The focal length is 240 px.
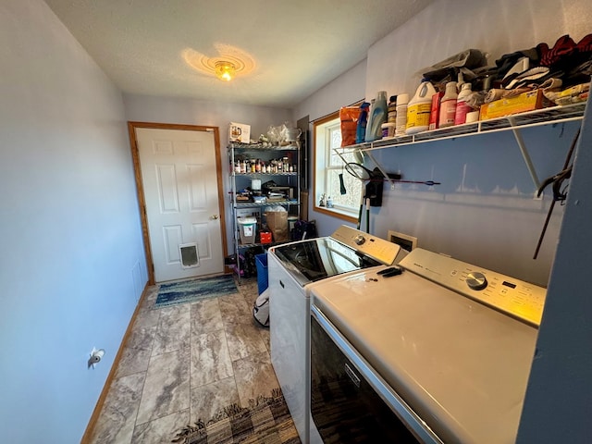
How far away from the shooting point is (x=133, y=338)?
2123 mm

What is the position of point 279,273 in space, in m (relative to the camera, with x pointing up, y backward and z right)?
(-0.30, -1.40, -0.09)

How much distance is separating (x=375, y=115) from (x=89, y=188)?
1.92 m

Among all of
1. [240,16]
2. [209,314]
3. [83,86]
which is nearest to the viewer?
[240,16]

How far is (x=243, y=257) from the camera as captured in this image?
3203mm

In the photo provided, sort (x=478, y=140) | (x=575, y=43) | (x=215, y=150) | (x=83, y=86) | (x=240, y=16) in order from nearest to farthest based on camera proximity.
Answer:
(x=575, y=43) < (x=478, y=140) < (x=240, y=16) < (x=83, y=86) < (x=215, y=150)

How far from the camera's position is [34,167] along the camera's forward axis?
1.11 m

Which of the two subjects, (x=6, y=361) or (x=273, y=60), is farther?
(x=273, y=60)

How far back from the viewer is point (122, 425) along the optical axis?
139cm

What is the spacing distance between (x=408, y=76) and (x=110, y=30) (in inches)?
75.3

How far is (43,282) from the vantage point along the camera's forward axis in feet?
3.52

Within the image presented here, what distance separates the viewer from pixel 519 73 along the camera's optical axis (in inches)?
33.9

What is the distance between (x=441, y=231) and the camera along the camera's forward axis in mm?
1336

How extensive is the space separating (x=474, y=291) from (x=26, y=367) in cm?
176

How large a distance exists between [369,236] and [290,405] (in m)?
1.10

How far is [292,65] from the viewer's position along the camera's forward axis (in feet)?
6.68

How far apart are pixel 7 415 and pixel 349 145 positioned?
196 cm

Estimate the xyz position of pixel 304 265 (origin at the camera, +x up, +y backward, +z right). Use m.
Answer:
(-0.24, -1.34, 0.05)

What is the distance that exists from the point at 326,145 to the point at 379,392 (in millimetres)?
2540

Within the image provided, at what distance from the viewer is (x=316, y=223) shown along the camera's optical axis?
2932 mm

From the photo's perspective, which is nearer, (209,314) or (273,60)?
(273,60)

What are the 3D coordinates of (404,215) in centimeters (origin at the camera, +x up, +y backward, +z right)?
(4, -156, 70)

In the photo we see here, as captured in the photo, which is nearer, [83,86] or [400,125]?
[400,125]
